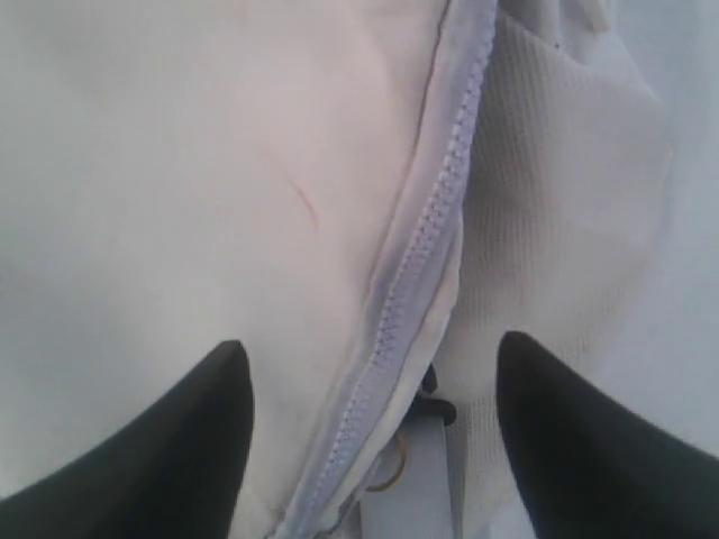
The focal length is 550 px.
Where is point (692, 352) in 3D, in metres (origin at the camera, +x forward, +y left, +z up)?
(0.241, -0.144, -0.046)

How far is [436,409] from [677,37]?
0.612 feet

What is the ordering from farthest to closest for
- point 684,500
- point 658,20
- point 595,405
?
point 658,20, point 595,405, point 684,500

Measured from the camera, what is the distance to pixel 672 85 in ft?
0.762

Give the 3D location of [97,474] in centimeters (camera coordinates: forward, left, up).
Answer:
(7.3, 3.4, -3.0)

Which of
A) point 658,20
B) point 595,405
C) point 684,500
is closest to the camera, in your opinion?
point 684,500

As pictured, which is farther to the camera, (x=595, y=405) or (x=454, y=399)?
(x=454, y=399)

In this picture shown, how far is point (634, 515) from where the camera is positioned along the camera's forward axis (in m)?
0.063

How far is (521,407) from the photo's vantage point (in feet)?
0.336

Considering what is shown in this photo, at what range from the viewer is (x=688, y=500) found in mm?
60

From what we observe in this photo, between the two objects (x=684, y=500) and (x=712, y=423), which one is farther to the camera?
(x=712, y=423)

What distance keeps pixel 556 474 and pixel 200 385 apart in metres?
0.061

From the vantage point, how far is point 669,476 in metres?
0.066

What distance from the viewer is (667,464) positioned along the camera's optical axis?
0.069 meters

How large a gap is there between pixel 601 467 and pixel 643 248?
0.189 metres

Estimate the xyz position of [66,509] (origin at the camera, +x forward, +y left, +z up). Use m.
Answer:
(0.064, 0.033, -0.030)

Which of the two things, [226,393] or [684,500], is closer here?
[684,500]

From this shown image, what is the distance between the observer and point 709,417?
0.243m

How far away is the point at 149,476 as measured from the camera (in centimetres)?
7.1

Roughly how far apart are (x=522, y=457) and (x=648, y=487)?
0.042 m

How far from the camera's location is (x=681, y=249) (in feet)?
0.781

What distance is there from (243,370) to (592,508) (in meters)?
0.068
